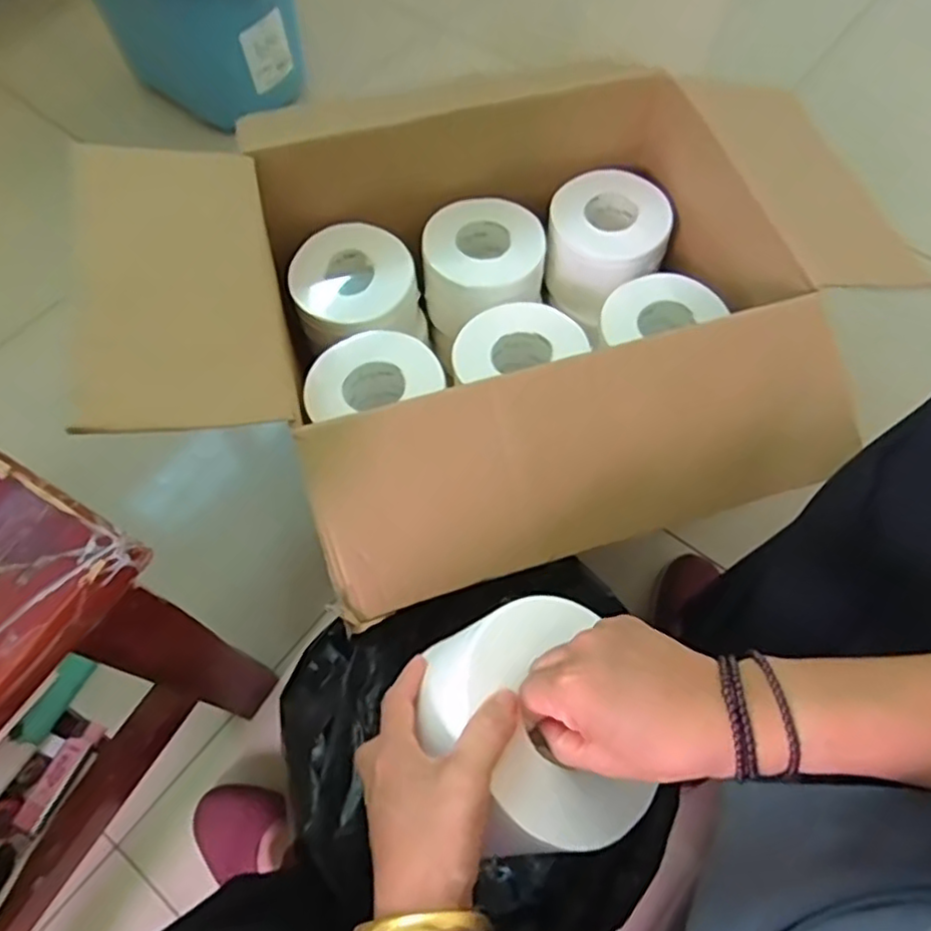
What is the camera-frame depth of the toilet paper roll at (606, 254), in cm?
76.3
